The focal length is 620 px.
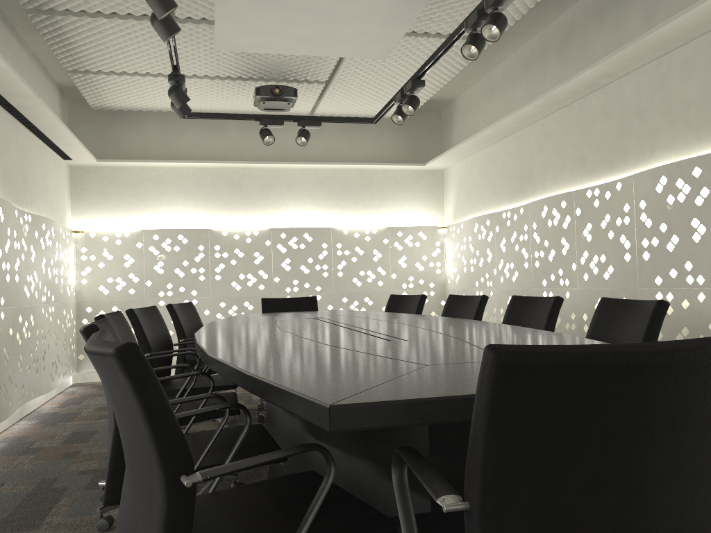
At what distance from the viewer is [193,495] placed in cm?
96

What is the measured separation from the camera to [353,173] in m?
6.36

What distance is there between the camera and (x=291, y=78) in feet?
16.1

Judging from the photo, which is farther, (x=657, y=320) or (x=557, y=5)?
(x=557, y=5)

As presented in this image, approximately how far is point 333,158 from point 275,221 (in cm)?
89

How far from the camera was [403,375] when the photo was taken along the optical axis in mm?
1182

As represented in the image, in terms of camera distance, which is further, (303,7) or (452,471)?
(303,7)

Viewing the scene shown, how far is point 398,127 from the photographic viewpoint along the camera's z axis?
21.3 feet

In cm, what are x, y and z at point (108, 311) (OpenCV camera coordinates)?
(-226, 41, 564)

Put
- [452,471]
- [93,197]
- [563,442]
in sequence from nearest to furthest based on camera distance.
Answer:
1. [563,442]
2. [452,471]
3. [93,197]

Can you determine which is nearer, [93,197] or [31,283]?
[31,283]

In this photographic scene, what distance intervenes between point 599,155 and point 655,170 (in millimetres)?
655

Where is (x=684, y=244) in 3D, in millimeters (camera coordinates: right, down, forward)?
(1683, -112, 3146)

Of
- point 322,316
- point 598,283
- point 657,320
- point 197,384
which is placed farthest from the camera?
point 598,283

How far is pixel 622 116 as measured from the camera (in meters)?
3.70

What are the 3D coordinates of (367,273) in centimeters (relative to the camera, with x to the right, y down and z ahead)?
(13, 7, 636)

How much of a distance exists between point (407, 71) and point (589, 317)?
2.34 metres

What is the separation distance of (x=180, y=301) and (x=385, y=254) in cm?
206

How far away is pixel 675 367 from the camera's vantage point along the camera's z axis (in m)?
0.74

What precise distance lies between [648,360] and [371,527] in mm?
630

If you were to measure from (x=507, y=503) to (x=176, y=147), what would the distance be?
5738mm

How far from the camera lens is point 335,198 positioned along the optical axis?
248 inches

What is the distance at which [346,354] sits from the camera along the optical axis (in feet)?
5.13
